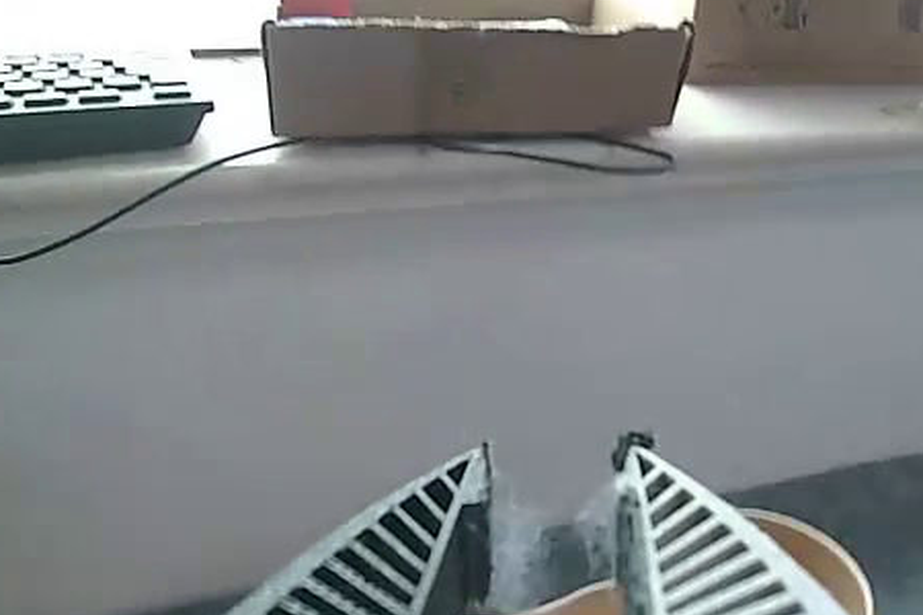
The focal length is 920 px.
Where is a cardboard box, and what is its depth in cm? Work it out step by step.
Pixel: (439, 72)
Endpoints: (265, 58), (686, 58)
Size in pixels = 686 - 265 = 421 px
Real size ≈ 18.0 cm
Depth = focal length * real size / size in pixels = 920 * 18.0 / 421 = 39.3 cm
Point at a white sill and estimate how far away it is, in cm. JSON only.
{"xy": [759, 138], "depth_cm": 44.9}
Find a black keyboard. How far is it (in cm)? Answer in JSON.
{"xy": [17, 107], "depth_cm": 37.6}
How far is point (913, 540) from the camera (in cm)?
58.5
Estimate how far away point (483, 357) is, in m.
0.51
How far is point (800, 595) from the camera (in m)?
0.10
